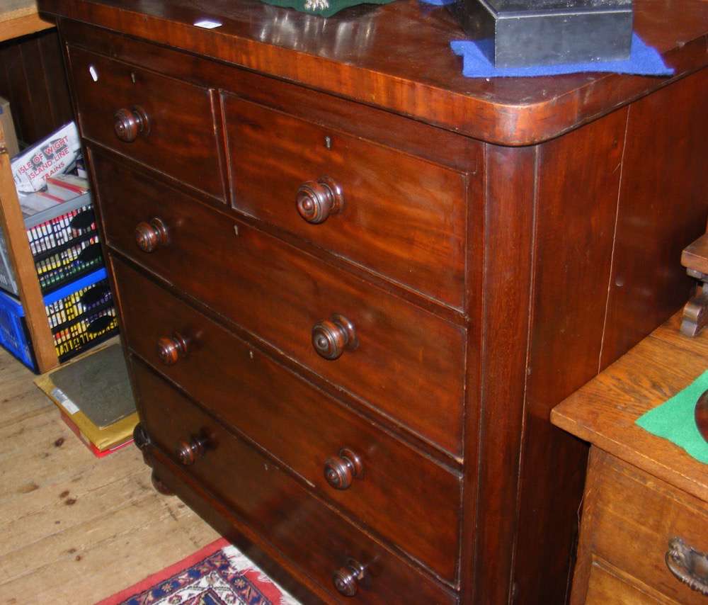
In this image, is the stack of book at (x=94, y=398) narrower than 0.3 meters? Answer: Yep.
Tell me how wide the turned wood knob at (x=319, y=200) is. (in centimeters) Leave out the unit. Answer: 6.4
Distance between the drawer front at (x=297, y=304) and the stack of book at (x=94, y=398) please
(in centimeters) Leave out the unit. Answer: 129.0
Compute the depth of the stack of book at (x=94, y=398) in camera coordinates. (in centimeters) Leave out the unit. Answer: 349.6
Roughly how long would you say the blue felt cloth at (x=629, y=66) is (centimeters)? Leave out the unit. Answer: 30.7
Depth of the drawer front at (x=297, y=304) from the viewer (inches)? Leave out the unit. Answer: 93.0
